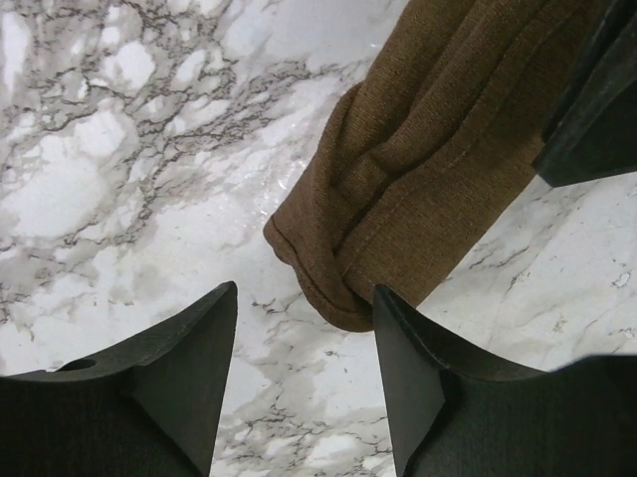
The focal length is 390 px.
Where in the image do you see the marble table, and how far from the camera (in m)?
[100,149], 0.222 m

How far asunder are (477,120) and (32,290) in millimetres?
295

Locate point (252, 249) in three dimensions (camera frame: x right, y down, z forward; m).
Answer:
(-0.040, 0.004, 0.223)

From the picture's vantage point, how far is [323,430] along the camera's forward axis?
0.835 ft

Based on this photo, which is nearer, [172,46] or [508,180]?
[508,180]

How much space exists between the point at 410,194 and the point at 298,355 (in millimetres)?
126

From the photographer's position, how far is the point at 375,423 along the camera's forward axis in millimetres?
245

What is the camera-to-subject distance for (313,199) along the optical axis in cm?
17.1

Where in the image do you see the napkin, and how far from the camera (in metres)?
(438,169), 0.160 metres

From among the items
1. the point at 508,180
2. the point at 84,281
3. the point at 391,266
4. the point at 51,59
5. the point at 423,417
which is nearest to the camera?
the point at 423,417

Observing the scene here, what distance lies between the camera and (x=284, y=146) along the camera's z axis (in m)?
0.20

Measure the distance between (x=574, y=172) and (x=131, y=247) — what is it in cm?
23.0

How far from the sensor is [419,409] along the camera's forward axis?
7.9 centimetres

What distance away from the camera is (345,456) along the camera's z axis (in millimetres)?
258

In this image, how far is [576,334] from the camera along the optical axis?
203 mm

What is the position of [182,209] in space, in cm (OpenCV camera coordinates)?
(-8.0, -2.0, 22.4)

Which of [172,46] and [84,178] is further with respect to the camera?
[84,178]

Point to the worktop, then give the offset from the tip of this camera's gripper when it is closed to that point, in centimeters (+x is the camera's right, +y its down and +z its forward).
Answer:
(119, 179), offset (-11.1, -5.6, 7.6)

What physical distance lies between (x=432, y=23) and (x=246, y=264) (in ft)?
0.50

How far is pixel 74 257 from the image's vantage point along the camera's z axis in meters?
0.25
